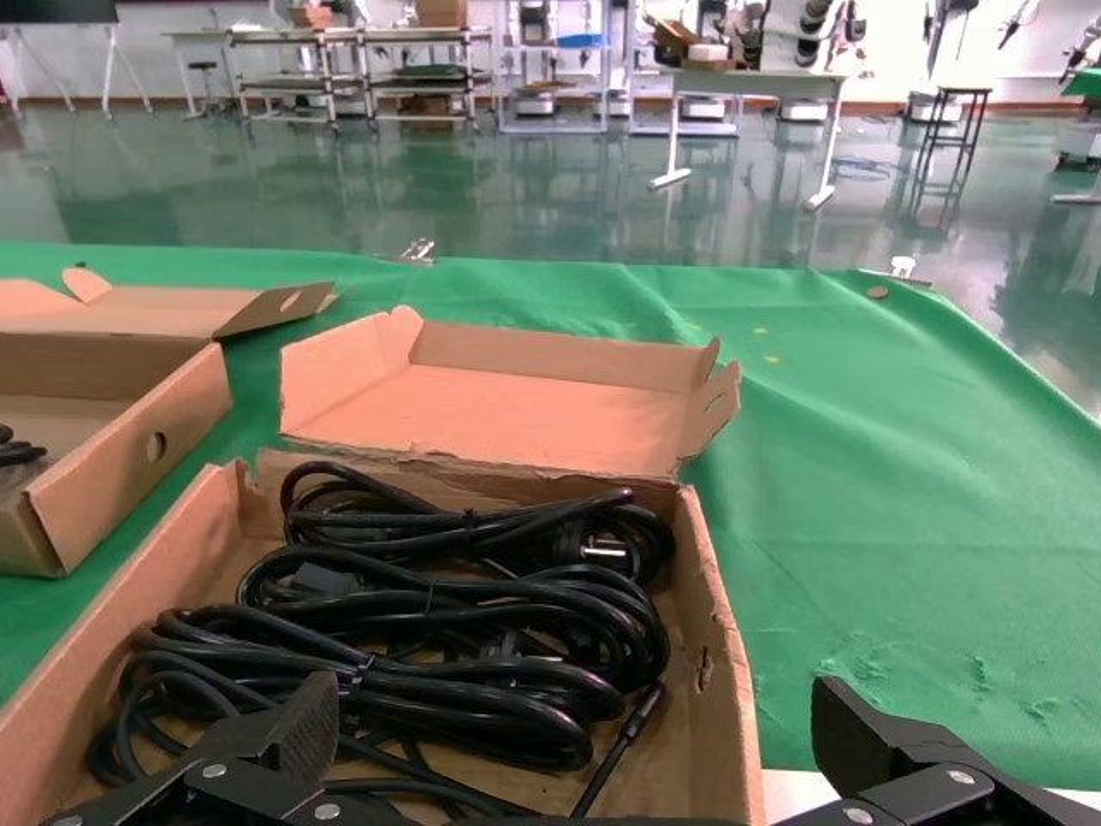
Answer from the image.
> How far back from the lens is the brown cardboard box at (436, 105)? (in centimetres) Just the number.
482.4
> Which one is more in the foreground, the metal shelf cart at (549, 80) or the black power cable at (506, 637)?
black power cable
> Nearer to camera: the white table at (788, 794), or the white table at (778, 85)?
white table at (788, 794)
